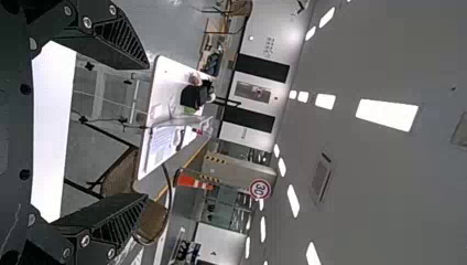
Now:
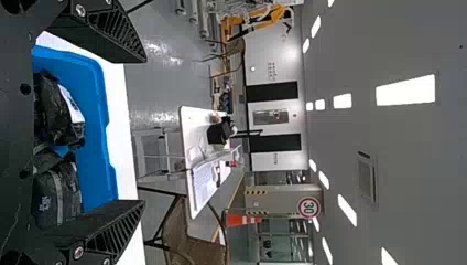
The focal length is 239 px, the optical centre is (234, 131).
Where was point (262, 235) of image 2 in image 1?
[209, 199]
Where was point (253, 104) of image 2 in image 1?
[240, 74]
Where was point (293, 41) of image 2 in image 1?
[300, 24]
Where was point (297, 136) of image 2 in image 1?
[272, 119]
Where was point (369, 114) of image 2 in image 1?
[345, 121]
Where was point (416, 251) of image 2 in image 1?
[338, 253]
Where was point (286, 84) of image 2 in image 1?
[279, 65]
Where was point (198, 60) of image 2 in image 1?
[198, 8]
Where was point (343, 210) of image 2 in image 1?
[289, 199]
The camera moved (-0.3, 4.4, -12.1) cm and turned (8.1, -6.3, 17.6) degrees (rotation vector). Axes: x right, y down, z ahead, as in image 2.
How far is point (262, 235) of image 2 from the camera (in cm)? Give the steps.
In image 1: (209, 199)
Lens distortion: small
Corrected for the turn = (209, 199) rotated by (-8.1, 6.3, -17.6) degrees = (263, 237)
Shift in y = 237 - 235 = 2 px, too small to triangulate
Estimated depth ~ 859.7 cm
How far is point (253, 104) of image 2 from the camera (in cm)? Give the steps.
In image 1: (240, 74)
Lens distortion: small
Corrected for the turn = (240, 74) rotated by (-8.1, 6.3, -17.6) degrees = (253, 105)
Shift in y = 105 - 104 = 1 px, too small to triangulate
Estimated depth ~ 742.1 cm
